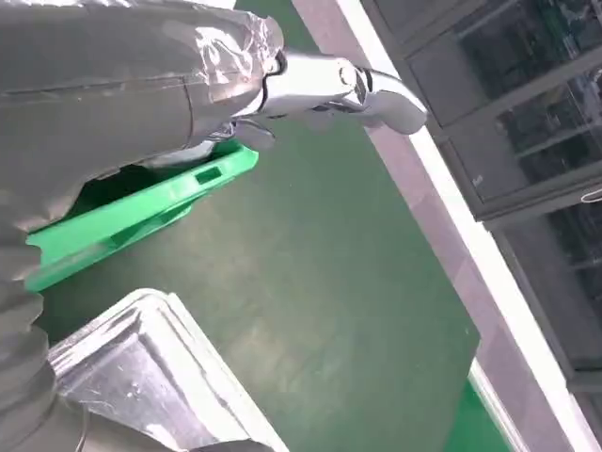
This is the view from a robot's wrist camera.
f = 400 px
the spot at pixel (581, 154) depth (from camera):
2.121m.
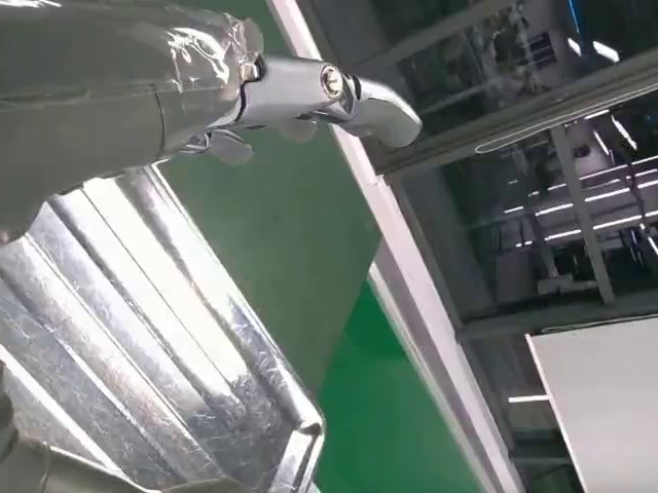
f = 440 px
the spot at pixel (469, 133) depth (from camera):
2.509m.
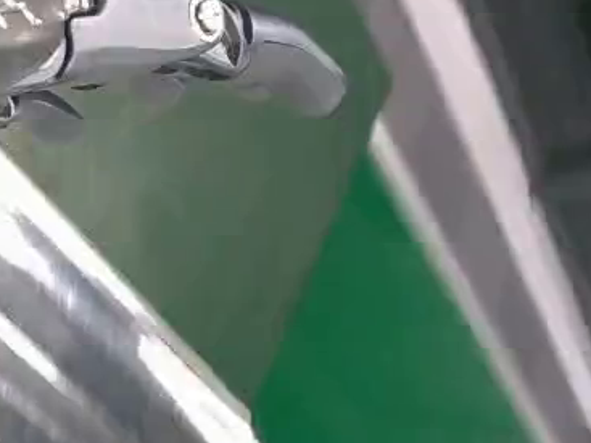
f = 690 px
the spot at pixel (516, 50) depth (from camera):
2.849m.
